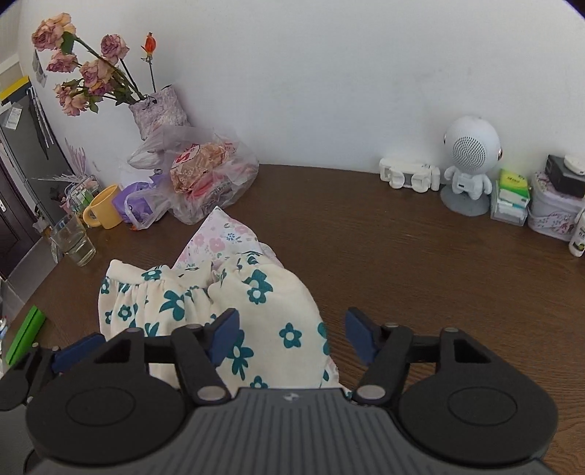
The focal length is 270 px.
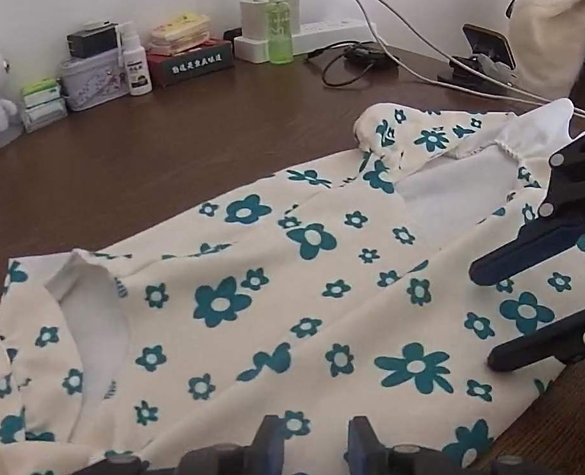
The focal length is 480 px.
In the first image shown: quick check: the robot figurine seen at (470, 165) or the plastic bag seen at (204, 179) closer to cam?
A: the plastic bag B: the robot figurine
B: the robot figurine
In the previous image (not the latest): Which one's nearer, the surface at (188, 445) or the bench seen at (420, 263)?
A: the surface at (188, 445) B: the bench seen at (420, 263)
A: the surface at (188, 445)
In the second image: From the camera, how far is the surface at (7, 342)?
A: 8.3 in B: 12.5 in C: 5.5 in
A: 8.3 in
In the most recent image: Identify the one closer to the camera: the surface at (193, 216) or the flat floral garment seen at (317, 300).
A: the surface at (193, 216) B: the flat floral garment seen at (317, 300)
B: the flat floral garment seen at (317, 300)
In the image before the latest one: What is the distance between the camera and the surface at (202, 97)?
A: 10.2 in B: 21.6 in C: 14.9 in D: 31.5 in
B: 21.6 in
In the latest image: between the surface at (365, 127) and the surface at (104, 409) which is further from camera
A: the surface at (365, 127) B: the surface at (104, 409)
A: the surface at (365, 127)
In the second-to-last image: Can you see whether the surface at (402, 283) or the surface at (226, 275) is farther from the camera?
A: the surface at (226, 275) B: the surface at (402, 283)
B: the surface at (402, 283)
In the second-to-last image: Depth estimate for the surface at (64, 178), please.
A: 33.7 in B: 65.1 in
B: 65.1 in
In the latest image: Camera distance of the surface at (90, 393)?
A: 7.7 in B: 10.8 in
A: 7.7 in
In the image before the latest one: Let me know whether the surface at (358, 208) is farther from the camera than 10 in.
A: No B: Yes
B: Yes
